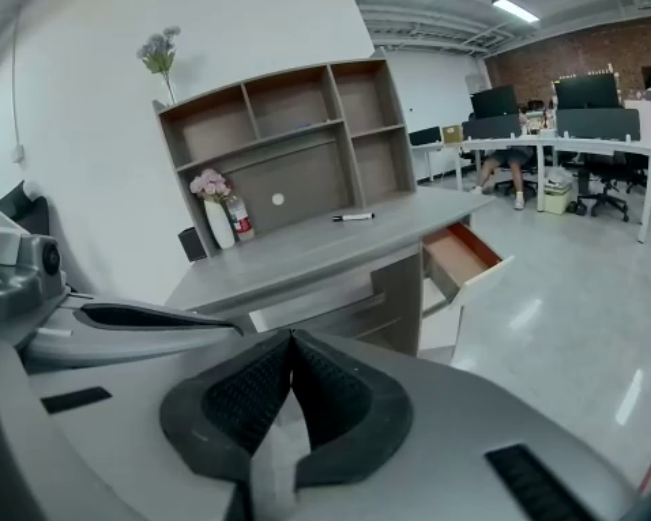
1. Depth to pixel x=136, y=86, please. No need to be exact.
Approximately 55 centimetres.
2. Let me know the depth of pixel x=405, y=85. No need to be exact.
It's about 341 centimetres away.
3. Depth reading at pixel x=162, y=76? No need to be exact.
Maybe 58 centimetres.
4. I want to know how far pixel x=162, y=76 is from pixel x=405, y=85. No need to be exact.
476 centimetres
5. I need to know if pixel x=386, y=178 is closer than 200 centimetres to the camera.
Yes.
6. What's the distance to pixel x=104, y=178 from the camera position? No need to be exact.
Pixel x=104, y=178 sits about 67 centimetres away.
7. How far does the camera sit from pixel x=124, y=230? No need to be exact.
That's 81 centimetres.
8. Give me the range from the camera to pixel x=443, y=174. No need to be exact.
Looks like 393 centimetres.
